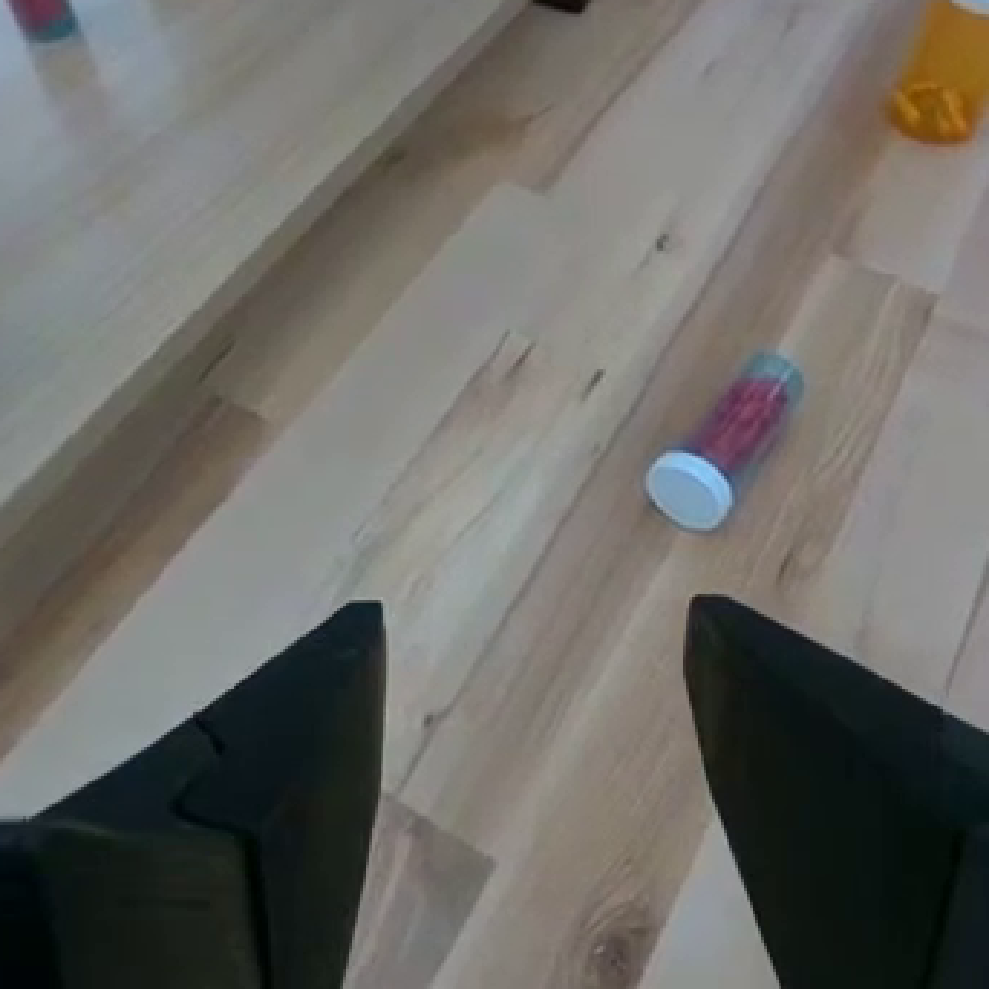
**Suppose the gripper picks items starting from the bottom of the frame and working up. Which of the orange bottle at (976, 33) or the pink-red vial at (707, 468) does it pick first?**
The pink-red vial.

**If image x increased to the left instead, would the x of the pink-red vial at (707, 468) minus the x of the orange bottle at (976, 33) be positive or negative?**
Positive.

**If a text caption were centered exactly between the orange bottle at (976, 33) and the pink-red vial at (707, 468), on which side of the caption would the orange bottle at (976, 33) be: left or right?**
Right.

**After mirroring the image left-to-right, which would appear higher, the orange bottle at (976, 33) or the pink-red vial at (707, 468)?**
The orange bottle.

